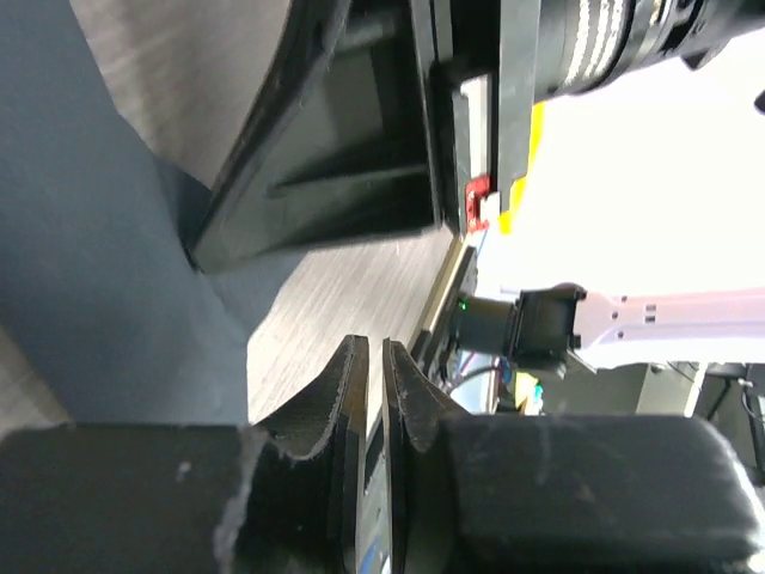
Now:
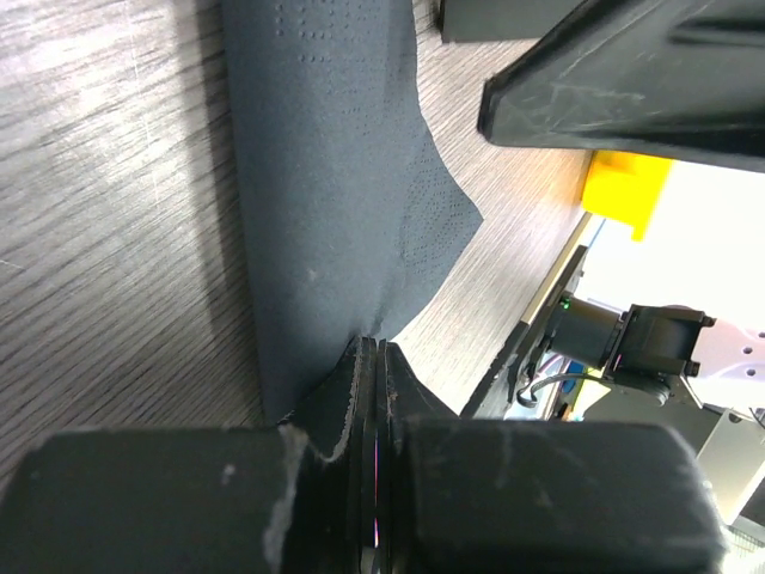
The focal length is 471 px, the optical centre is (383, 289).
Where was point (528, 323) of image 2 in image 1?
[430, 330]
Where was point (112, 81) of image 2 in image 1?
out of view
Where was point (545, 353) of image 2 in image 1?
[456, 354]
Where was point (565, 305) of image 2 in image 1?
[463, 305]
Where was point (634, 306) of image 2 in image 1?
[523, 292]
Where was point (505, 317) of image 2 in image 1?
[394, 330]
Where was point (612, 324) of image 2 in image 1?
[507, 314]
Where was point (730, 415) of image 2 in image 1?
[652, 368]
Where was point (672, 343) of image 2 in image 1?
[557, 322]
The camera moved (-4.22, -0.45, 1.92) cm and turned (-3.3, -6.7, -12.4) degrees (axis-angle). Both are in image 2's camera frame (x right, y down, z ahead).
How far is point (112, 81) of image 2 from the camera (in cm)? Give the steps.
Same point in image 1: out of view, so can't triangulate
Depth ~ 6.8 cm
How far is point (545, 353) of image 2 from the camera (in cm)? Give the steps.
Same point in image 1: (456, 354)
Lens distortion: small
With the camera's turn undone = (456, 354) rotated by (3.3, 6.7, 12.4) degrees = (499, 348)
Shift in x = 499 - 545 = -46 px
Pixels from centre = 499 - 383 = 116 px
Depth = (focal length * move right - pixels from centre * move ahead) / shift = (471 * (-4.22) - 116 * 1.92) / (-46) = (-1987.62 - 222.72) / (-46) = -2210.34 / (-46) = 48.1 cm
